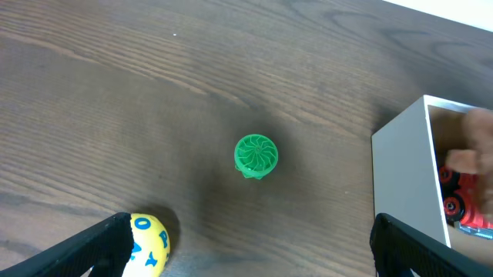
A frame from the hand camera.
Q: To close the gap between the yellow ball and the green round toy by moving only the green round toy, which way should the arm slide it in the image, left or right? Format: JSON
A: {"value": "left"}
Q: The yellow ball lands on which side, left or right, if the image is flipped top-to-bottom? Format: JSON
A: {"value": "left"}
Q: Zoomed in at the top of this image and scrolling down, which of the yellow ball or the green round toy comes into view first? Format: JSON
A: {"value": "the green round toy"}
